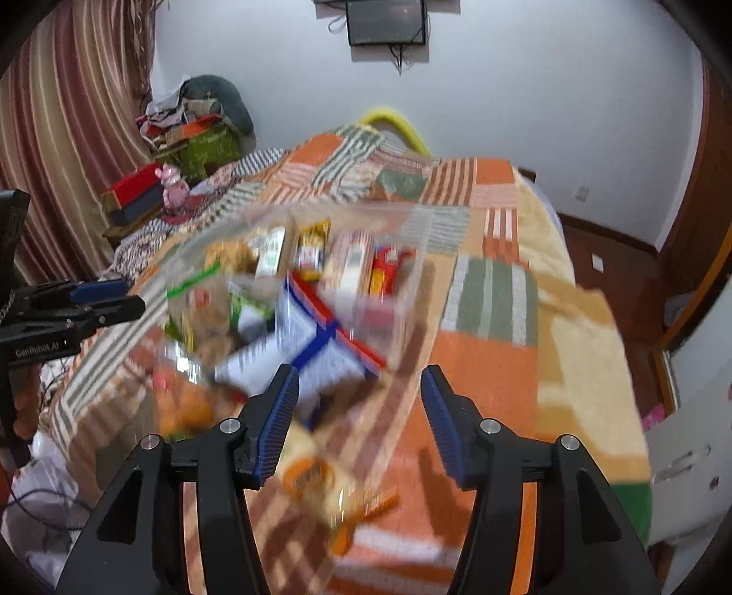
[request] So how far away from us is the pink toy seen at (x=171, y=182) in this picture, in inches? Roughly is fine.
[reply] roughly 35 in
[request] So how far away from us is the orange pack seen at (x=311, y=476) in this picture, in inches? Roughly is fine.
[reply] roughly 5 in
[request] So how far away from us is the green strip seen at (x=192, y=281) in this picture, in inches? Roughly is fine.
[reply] roughly 8 in
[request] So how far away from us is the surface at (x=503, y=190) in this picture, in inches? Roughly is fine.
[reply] roughly 22 in
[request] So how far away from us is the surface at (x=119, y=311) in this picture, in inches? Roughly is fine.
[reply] roughly 6 in
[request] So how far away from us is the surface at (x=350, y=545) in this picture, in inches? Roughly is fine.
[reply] roughly 5 in
